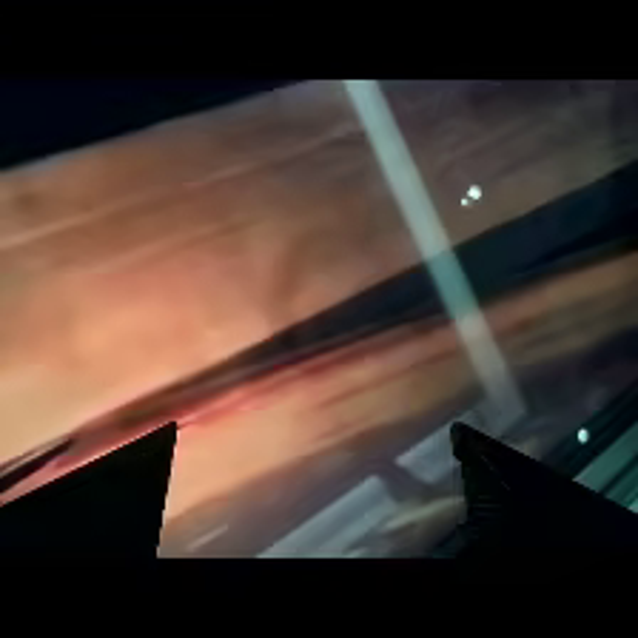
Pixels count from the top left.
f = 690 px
Input: Find the difference in distance from the camera, the spot at 445,197 versus the spot at 178,326.
Output: 11.3 cm
Input: Find the difference in distance from the camera, the spot at 534,140 versus the spot at 417,289.
Output: 7.9 cm
Input: Find the difference in distance from the camera, the spot at 528,197 versus the spot at 257,346.
Output: 13.2 cm
Input: distance camera the spot at 272,169
Output: 46.5 cm
Input: Estimate, in the real 3D scene, the distance from the spot at 445,197 to the spot at 272,169.
Output: 14.9 cm
